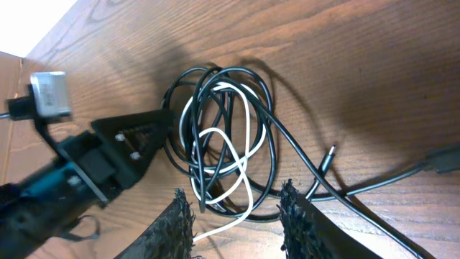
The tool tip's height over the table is 12 cm.
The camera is 20 cm above the table.
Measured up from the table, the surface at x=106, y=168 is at 10 cm.
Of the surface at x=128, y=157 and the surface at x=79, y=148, the surface at x=79, y=148 is higher.
